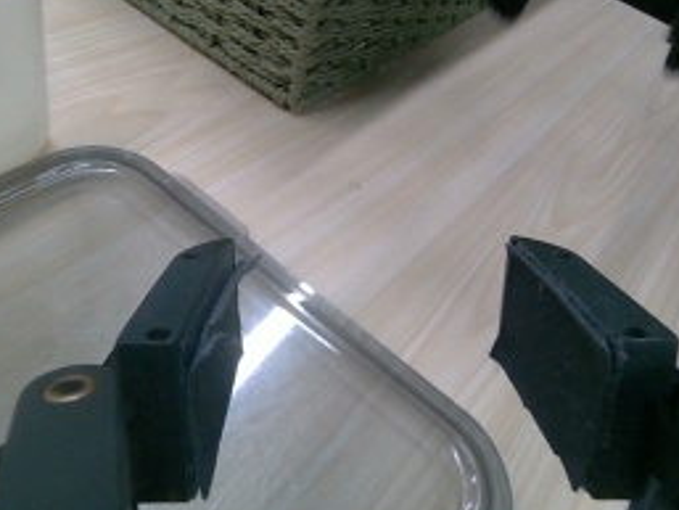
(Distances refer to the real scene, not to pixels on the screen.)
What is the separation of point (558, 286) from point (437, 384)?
4.94 inches

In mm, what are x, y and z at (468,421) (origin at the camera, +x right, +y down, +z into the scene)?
(42, 55, 192)

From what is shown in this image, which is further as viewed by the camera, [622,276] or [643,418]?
[622,276]

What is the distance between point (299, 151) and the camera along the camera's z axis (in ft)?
0.864

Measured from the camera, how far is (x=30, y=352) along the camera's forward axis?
0.171 m

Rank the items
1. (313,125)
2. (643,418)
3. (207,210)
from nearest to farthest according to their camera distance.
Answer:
(643,418), (207,210), (313,125)

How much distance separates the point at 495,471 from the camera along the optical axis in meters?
0.182

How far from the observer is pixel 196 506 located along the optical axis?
0.512 ft

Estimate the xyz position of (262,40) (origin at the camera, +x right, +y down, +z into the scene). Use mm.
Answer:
(-37, -101, 268)

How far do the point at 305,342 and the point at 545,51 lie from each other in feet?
0.995

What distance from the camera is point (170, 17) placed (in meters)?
0.295

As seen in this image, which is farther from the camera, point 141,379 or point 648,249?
point 648,249

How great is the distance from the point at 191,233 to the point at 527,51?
0.933ft

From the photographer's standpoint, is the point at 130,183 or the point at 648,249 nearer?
the point at 130,183

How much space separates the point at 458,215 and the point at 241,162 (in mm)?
100

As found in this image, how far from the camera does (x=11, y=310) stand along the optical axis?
0.177 m

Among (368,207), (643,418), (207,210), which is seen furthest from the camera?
(368,207)

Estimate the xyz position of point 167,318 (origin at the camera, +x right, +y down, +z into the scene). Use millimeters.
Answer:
(-23, 8, 76)

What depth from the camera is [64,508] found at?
0.050 meters

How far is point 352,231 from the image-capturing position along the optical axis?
0.239m

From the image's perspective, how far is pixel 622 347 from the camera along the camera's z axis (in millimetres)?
69

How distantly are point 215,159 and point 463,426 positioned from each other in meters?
0.147

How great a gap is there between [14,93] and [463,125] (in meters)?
0.215
